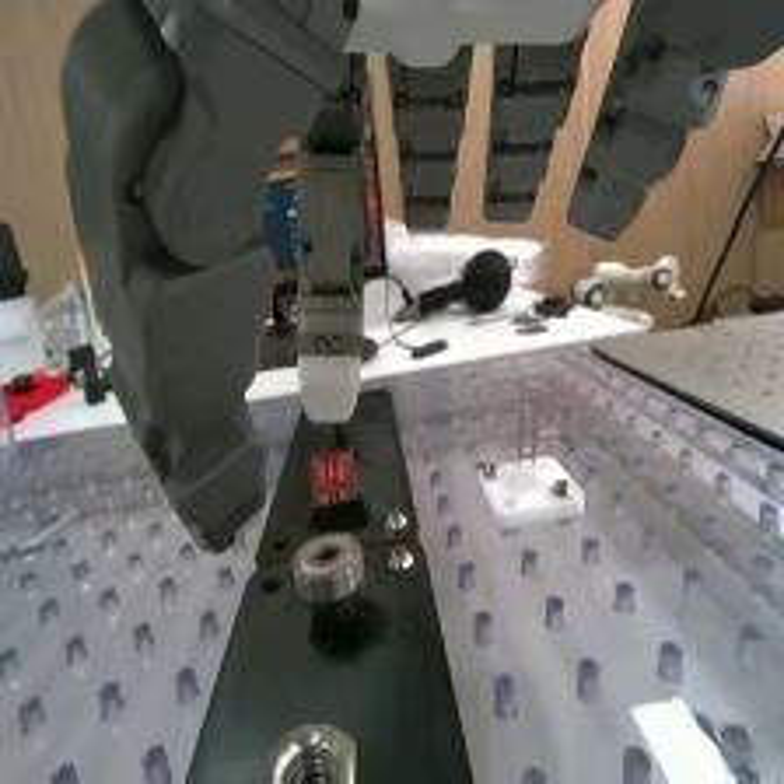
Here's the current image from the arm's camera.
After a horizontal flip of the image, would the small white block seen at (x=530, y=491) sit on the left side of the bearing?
Yes
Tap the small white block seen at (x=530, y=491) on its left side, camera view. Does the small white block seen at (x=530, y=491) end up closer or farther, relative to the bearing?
Farther
